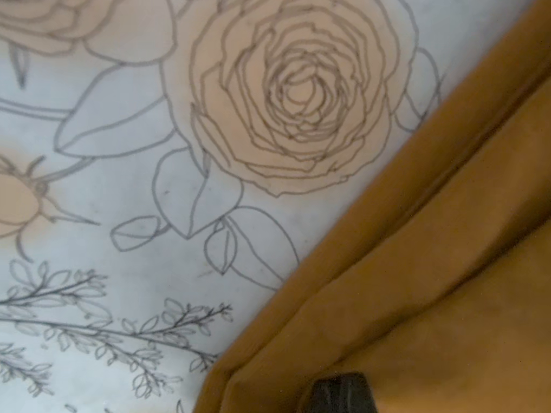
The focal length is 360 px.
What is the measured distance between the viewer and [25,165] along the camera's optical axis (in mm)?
68

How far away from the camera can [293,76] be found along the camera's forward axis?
2.40 inches

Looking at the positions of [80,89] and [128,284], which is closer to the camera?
[80,89]

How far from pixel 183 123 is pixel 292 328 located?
48 mm

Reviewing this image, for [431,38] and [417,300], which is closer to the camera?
[431,38]

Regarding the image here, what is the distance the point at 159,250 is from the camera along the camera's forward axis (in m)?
0.078

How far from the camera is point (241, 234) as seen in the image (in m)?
0.077

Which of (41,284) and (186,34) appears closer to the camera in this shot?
(186,34)

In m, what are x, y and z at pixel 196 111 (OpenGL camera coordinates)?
(-0.013, 0.015, -0.064)

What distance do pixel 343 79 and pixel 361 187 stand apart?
0.83 inches

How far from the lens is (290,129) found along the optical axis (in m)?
0.066

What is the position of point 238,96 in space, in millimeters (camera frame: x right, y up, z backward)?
(-6, 18, -63)

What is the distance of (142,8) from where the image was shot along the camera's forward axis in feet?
0.183

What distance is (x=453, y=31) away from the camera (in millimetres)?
57

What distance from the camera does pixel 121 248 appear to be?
3.05 inches

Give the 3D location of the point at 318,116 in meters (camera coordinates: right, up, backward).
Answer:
(0.008, 0.015, -0.065)

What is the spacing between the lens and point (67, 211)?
0.073 metres

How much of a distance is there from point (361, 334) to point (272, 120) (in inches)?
2.00

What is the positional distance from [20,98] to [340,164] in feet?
0.173
